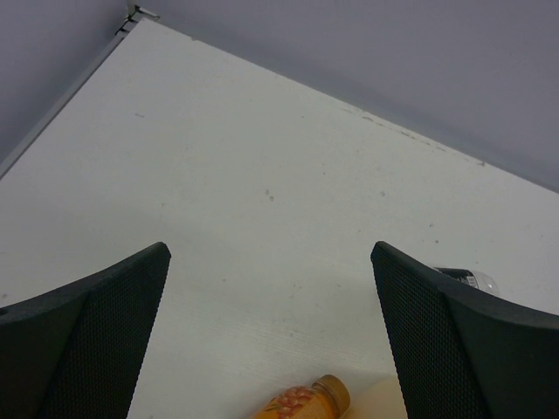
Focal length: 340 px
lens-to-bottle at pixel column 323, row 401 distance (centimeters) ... 32.5
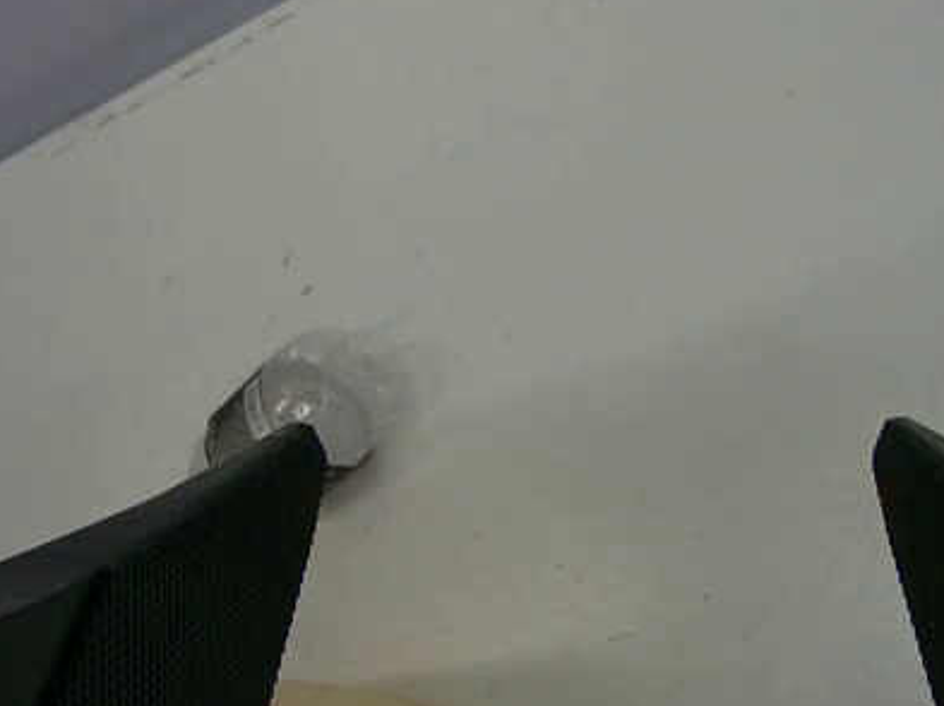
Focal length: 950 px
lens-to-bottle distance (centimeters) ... 41.2
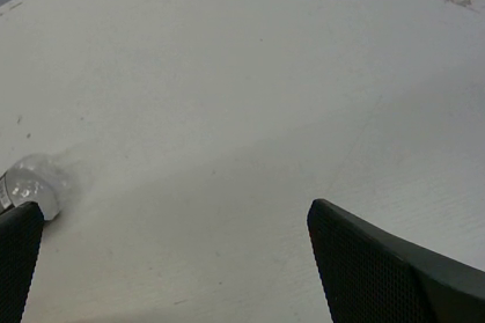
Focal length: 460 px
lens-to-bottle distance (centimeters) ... 41.2
